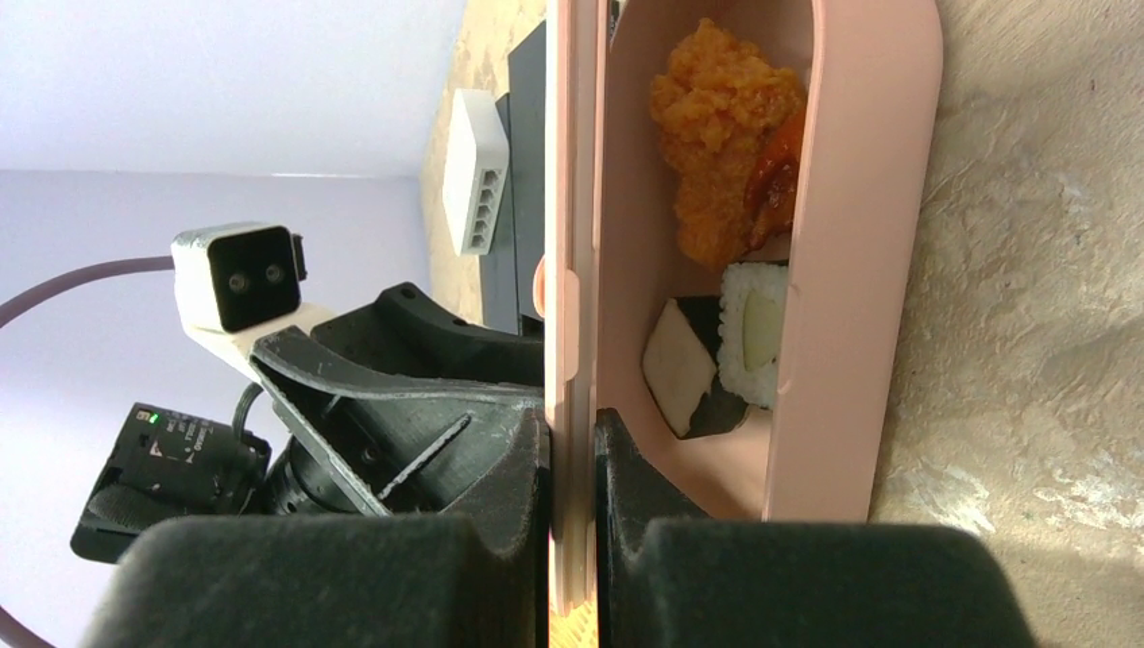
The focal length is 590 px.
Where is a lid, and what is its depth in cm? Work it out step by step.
Pixel: (561, 282)
Edges: (544, 306), (595, 307)
Size in pixels = √((595 - 544)² + (307 - 306)²) = 51 px
Actual size ≈ 1.0 cm
Depth = focal length × actual size / size in pixels = 590 × 1.0 / 51 = 11.6 cm
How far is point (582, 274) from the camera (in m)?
0.116
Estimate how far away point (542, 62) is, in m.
0.303
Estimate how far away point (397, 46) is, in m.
0.582
